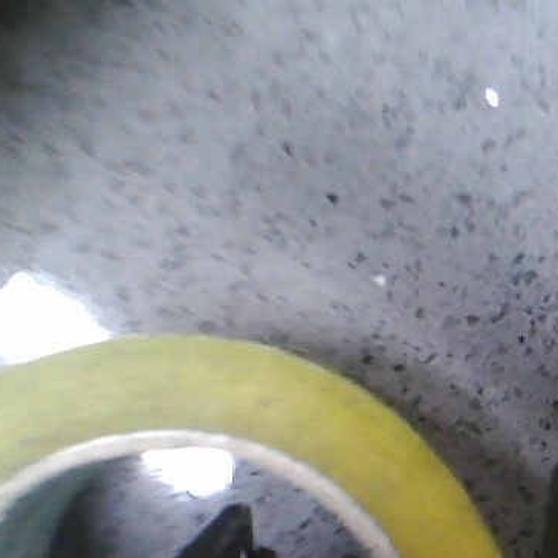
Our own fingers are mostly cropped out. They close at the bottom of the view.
Should the end effector go left or right so it's aligned with the yellow tape roll?
=> left
